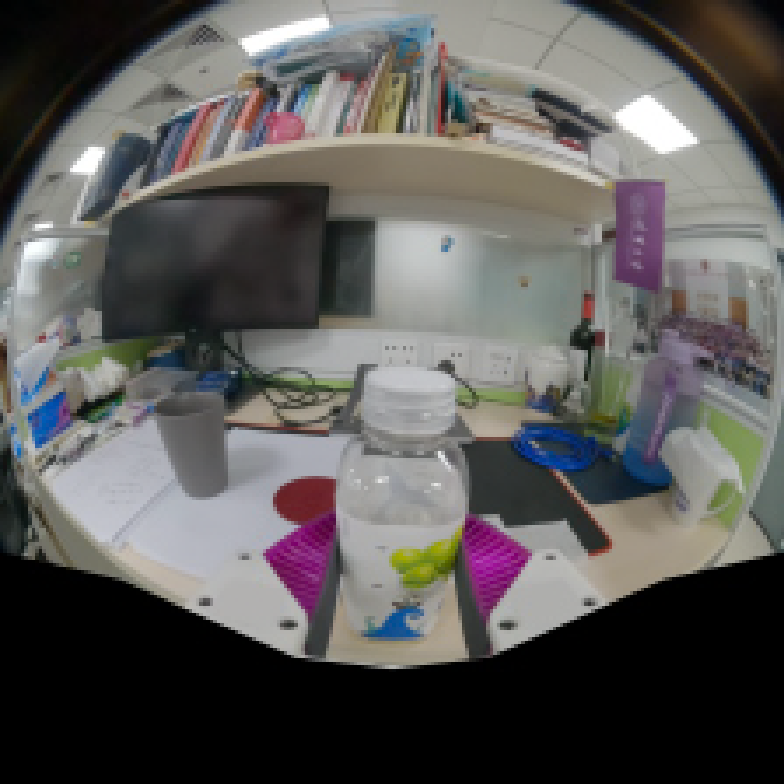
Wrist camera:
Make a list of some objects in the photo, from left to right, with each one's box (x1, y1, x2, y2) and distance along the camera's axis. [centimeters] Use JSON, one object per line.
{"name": "black computer monitor", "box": [102, 186, 329, 340], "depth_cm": 52.2}
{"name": "white paper sheet", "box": [122, 430, 346, 578], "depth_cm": 21.3}
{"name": "gray cup", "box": [154, 392, 228, 497], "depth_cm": 23.8}
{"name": "red round coaster", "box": [273, 476, 336, 525], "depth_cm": 29.2}
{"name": "black mat", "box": [462, 441, 612, 553], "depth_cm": 35.5}
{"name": "blue coiled cable", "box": [511, 427, 612, 472], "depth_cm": 42.5}

